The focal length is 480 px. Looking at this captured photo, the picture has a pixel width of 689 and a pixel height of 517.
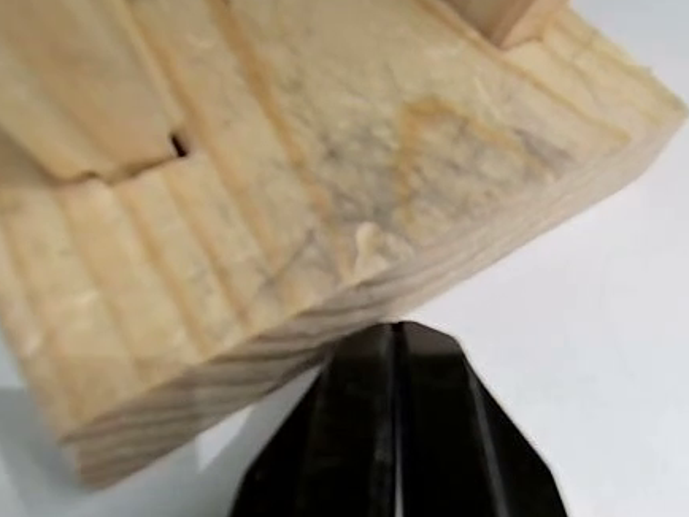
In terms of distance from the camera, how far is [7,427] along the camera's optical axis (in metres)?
0.088

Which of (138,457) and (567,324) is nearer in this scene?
(138,457)

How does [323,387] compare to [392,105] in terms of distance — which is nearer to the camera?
[323,387]

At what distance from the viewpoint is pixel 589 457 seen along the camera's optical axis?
0.304 feet

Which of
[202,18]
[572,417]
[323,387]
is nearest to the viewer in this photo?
[323,387]

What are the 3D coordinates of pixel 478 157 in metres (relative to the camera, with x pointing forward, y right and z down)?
(0.105, 0.029, -0.022)

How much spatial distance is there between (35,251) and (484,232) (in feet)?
0.266

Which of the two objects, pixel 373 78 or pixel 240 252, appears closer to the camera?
pixel 240 252

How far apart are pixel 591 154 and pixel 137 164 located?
9.7 cm

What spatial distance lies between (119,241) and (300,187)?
32 mm

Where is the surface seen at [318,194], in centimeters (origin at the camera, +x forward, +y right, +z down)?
(9.4, -0.5, -1.2)

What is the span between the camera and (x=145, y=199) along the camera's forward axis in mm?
89

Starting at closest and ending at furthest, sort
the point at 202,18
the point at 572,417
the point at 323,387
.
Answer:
the point at 323,387
the point at 572,417
the point at 202,18

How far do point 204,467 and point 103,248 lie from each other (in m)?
0.042

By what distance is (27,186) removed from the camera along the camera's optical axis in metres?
0.088

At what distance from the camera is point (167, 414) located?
0.257 feet

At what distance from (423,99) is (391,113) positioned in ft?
0.033

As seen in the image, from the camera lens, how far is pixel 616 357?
106 mm

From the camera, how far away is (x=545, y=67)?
12.9cm

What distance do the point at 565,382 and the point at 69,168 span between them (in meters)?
0.105

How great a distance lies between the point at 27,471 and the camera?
0.277 ft

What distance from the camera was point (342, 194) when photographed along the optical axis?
94 mm

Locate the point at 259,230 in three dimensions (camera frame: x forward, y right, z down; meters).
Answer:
(0.088, -0.015, -0.005)
